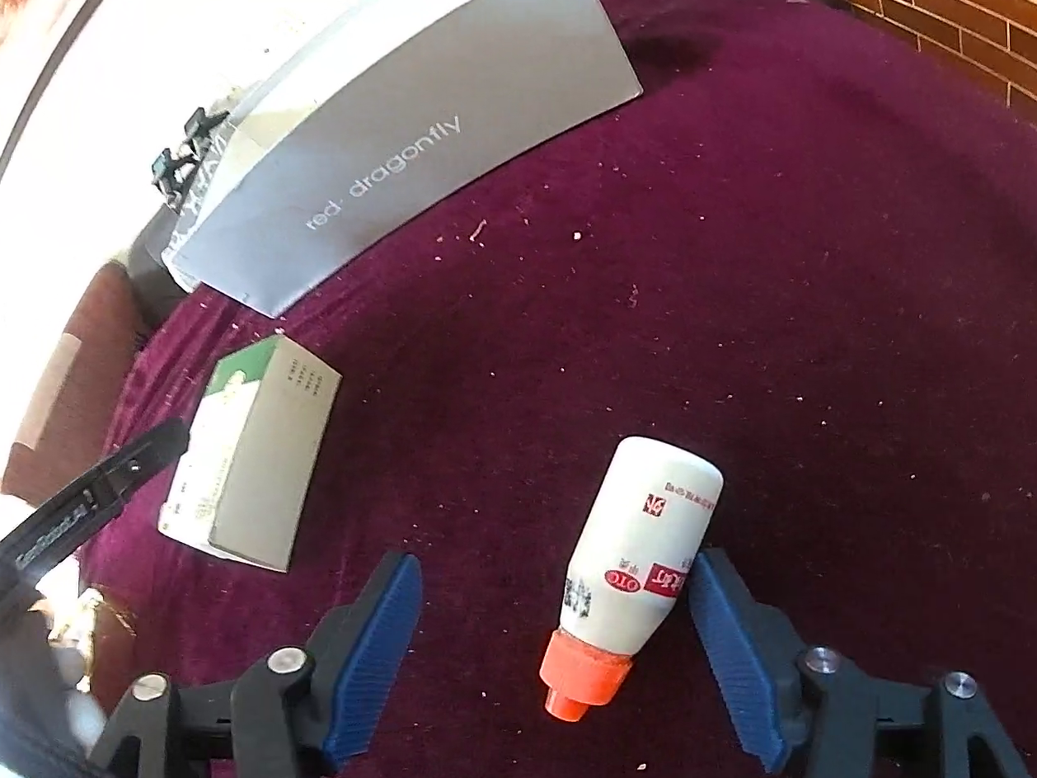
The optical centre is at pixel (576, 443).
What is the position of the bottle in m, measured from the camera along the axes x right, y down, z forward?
0.018, 0.024, 0.100
